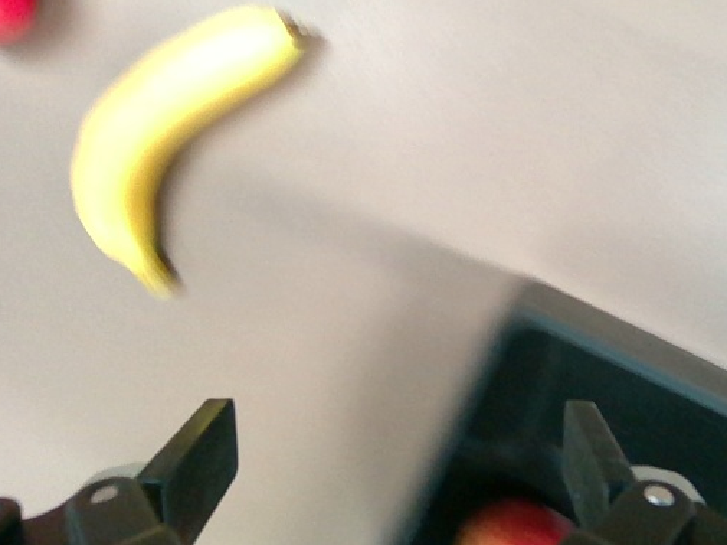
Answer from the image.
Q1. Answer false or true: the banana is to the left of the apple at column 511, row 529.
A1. true

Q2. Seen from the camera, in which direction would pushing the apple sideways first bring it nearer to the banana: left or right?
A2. left

